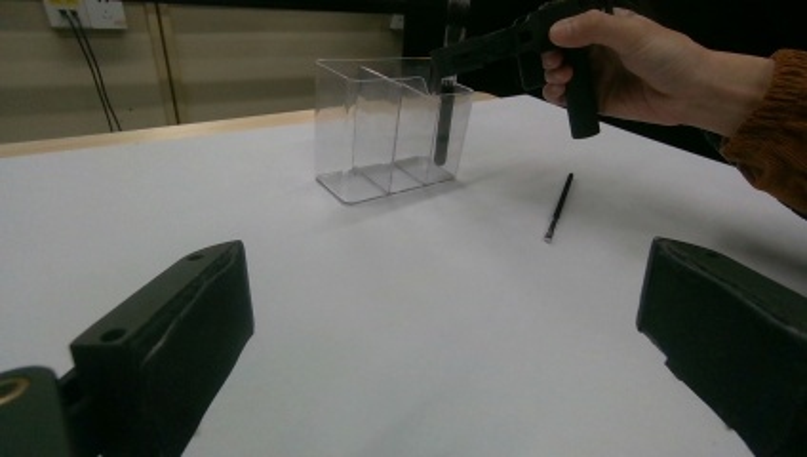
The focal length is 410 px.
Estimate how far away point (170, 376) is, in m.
0.06
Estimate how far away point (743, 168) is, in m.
0.31
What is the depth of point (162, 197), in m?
0.32
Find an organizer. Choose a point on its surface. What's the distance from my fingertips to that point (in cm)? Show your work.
Where the fingertips would meet: pixel (439, 256), depth: about 11.4 cm
Organizer: pixel (391, 128), depth: about 32.0 cm
Forward = object depth - fingertip depth = 32.0 - 11.4 = 20.6 cm
Right of the fingertips: about -2.0 cm
Down from the fingertips: about -8.5 cm
Straight-line distance = sqrt(forward^2 + right^2 + down^2) = sqrt(20.6^2 + (-2.0)^2 + (-8.5)^2) = 22.4 cm
